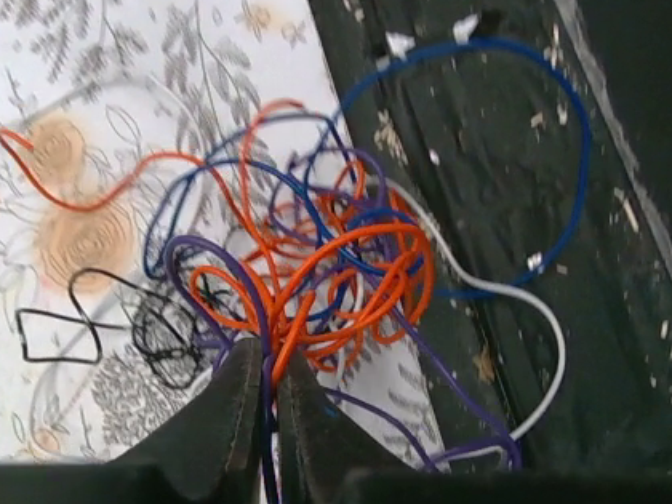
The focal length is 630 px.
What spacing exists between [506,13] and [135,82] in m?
0.145

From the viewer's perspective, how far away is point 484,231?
0.230 meters

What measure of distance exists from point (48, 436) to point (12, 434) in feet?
0.049

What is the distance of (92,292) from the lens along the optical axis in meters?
0.230

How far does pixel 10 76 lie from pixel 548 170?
0.217 metres

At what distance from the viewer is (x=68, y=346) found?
226mm

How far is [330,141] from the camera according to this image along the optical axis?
23.7 centimetres

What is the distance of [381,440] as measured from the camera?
3.44 inches

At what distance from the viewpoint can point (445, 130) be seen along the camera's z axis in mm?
239

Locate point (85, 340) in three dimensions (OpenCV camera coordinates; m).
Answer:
(-0.094, 0.033, 0.226)

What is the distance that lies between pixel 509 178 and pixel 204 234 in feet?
0.370

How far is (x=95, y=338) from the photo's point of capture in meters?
0.226

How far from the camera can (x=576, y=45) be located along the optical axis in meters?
0.238

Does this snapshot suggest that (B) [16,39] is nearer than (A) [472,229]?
No

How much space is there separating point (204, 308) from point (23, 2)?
16.0 cm

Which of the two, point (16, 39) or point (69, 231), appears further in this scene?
point (16, 39)

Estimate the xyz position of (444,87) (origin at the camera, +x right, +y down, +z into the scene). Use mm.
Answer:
(40, -61, 242)

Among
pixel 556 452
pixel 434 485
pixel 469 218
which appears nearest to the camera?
pixel 434 485

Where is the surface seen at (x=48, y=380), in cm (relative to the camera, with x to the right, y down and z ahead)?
(-10.8, 4.8, 22.4)

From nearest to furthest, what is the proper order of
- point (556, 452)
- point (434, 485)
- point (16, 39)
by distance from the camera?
1. point (434, 485)
2. point (556, 452)
3. point (16, 39)

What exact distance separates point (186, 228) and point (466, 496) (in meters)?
0.211

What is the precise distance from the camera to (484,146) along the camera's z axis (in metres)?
0.236

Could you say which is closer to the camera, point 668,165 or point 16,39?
point 668,165
